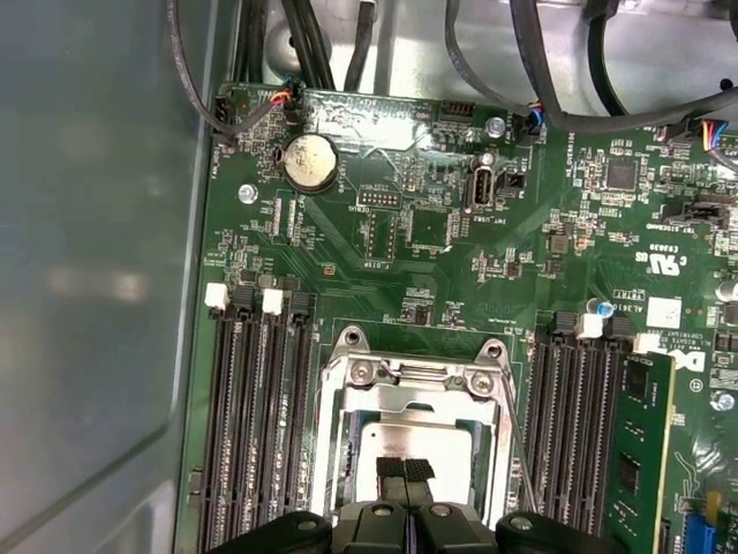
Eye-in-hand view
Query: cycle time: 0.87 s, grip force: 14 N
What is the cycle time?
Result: 0.87 s
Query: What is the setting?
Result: Inside an open computer case
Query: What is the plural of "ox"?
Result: Oxen
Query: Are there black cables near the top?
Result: Yes, black cables run along the top.
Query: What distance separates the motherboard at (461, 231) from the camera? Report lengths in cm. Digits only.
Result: 18.0
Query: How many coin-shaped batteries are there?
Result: There is one coin-shaped battery.
